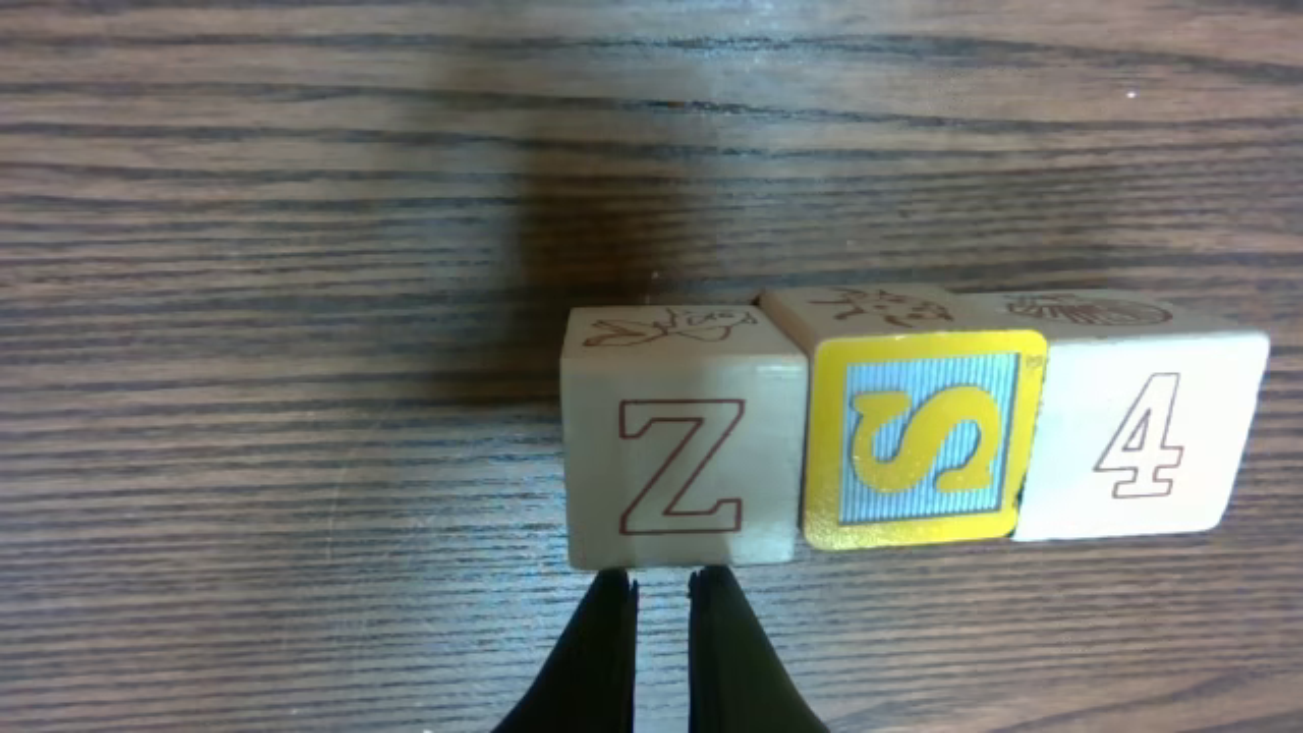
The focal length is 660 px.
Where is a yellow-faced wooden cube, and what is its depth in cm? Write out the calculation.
Position in the image: (925, 373)
Edge pixels: (809, 419), (1036, 403)
Apparent size = √((1036 - 809)² + (419 - 403)²) = 228 px
Real size ≈ 2.9 cm
Depth = focal length · real size / apparent size = 660 · 2.9 / 228 = 8.4 cm
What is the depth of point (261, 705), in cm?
12.6
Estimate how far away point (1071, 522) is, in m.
0.088
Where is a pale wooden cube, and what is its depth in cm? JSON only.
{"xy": [685, 375], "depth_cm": 7.7}
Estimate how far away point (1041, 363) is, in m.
0.081
